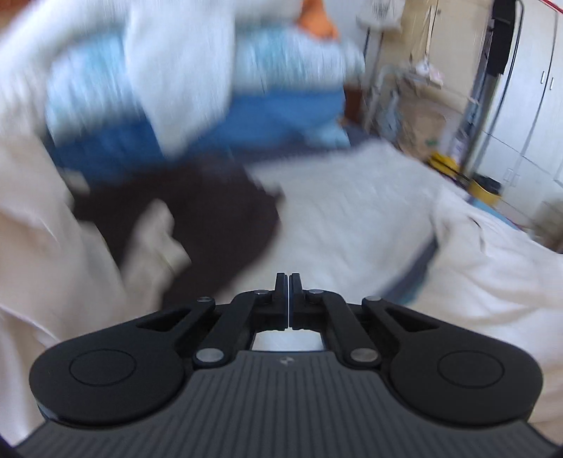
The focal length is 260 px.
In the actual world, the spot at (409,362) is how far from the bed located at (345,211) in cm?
41 cm
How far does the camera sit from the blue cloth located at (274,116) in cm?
50 cm
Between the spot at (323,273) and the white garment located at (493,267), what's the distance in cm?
32 cm
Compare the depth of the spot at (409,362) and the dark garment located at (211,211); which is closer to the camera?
the spot at (409,362)
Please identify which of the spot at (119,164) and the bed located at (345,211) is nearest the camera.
the spot at (119,164)
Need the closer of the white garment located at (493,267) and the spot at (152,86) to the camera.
the spot at (152,86)
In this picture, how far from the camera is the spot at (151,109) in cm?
31 cm
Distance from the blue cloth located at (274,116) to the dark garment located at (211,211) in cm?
25 cm
